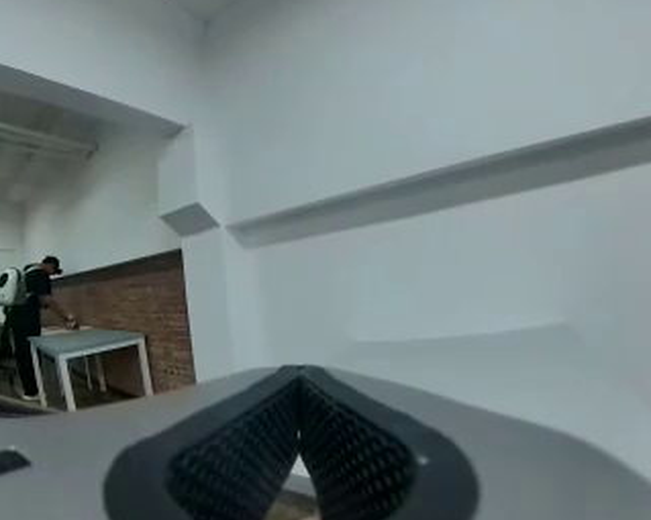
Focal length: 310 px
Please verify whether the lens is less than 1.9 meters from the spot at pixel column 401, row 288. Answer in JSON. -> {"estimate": true}
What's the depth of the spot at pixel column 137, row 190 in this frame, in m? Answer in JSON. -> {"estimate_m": 2.23}
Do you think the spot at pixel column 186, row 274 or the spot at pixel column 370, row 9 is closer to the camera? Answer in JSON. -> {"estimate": "spot at pixel column 370, row 9"}
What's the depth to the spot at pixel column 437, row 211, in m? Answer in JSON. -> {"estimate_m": 1.35}
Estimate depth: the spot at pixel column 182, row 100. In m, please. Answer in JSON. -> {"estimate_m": 1.62}
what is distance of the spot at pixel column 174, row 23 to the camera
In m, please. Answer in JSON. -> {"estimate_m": 1.54}
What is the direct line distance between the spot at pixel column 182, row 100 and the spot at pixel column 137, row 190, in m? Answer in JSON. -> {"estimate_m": 1.00}
